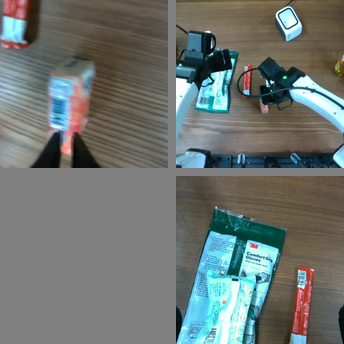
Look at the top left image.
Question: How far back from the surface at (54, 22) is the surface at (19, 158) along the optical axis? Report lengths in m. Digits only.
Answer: 0.085

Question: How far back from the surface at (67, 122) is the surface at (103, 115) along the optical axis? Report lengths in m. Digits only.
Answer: 0.052

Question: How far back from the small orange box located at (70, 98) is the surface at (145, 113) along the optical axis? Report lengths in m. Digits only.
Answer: 0.050

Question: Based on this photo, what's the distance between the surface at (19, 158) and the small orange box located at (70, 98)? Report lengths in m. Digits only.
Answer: 0.185

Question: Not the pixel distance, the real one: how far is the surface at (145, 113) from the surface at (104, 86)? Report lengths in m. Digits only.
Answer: 0.049

